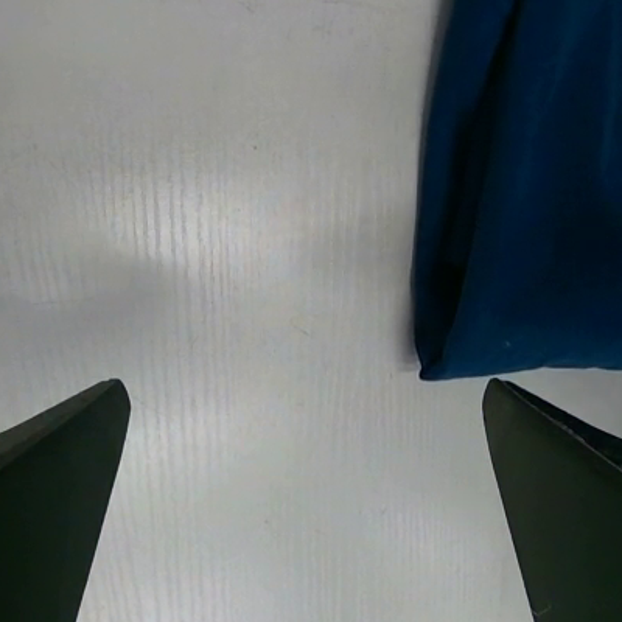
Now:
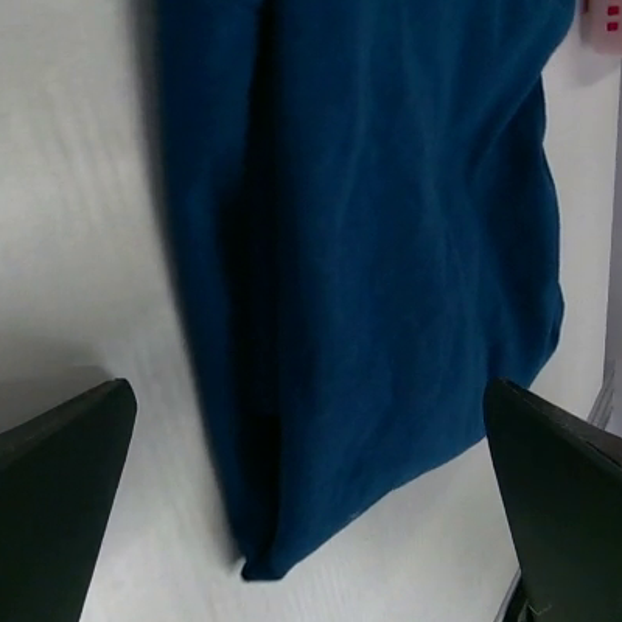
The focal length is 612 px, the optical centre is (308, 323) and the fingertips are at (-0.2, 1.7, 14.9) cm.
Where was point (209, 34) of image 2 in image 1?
[475, 26]
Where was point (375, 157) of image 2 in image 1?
[567, 100]
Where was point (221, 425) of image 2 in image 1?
[424, 265]
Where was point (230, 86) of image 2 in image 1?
[480, 56]
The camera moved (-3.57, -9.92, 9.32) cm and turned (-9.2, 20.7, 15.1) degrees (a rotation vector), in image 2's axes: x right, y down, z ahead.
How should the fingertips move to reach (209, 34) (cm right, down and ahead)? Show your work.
Same point in image 1: (475, 26)
Lens distortion: small
Corrected for the turn = (475, 26) rotated by (9.2, -20.7, -15.1) degrees = (153, -110)
Shift in y = -110 - 34 = -144 px
Pixels from centre = -110 - 323 = -433 px
Depth = (focal length * move down - pixels from centre * move ahead) / shift = (612 * (-9.92) - (-433) * 9.32) / (-144) = (-6071.04 - (-4035.56)) / (-144) = -2035.48 / (-144) = 14.1 cm
Right of the camera = (x - centre x) * depth / focal length = (209 - 308) * 14.1 / 612 = -2.3 cm
Down from the camera = (y - centre y) * depth / focal length = (34 - 323) * 14.1 / 612 = -6.7 cm
Offset = (right, down, depth) - fingertips = (-2.3, -6.7, 14.1) - (-0.2, 1.7, 14.9) = (-2.1, -8.4, -0.8) cm
Would the fingertips close on that exact spot? no
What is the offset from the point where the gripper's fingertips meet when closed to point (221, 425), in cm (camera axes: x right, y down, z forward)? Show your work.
Same point in image 1: (424, 265)
Lens distortion: small
Corrected for the turn = (424, 265) rotated by (9.2, -20.7, -15.1) degrees = (169, 164)
Shift in y = 164 - 425 = -261 px
Pixels from centre = 164 - 323 = -159 px
Depth = (focal length * move down - pixels from centre * move ahead) / shift = (612 * (-9.92) - (-159) * 9.32) / (-261) = (-6071.04 - (-1481.88)) / (-261) = -4589.16 / (-261) = 17.6 cm
Right of the camera = (x - centre x) * depth / focal length = (221 - 308) * 17.6 / 612 = -2.5 cm
Down from the camera = (y - centre y) * depth / focal length = (425 - 323) * 17.6 / 612 = 2.9 cm
Offset = (right, down, depth) - fingertips = (-2.5, 2.9, 17.6) - (-0.2, 1.7, 14.9) = (-2.3, 1.2, 2.7) cm
Would the fingertips close on that exact spot? no
